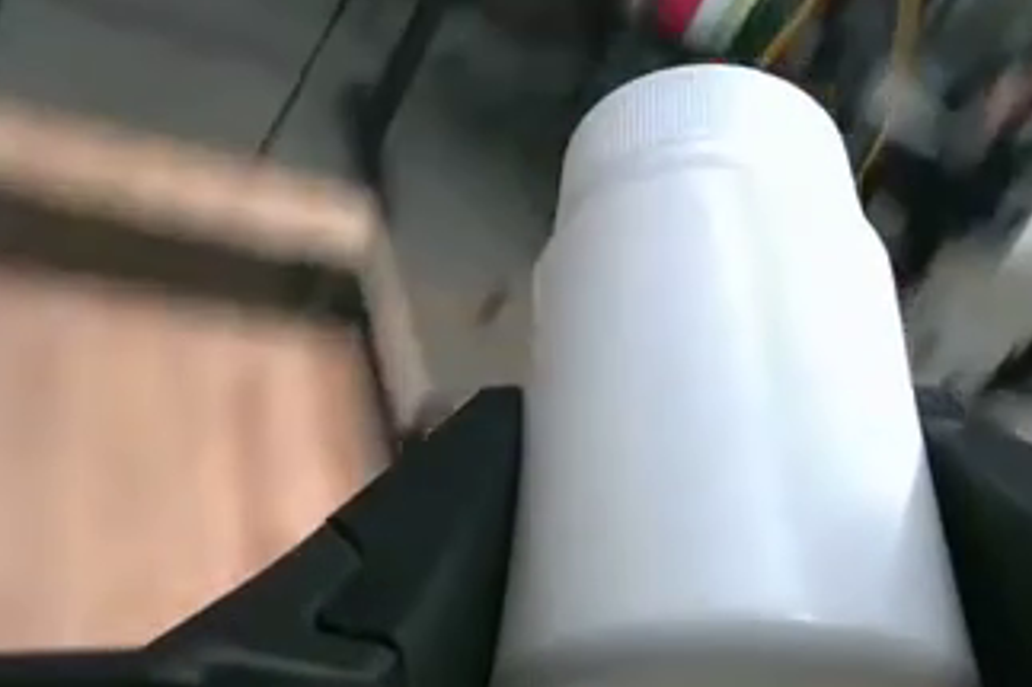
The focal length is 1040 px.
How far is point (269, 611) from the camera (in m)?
0.062
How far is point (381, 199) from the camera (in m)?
2.748
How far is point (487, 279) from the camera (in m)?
2.716
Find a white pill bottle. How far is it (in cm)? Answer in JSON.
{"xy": [730, 666], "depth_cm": 7.0}
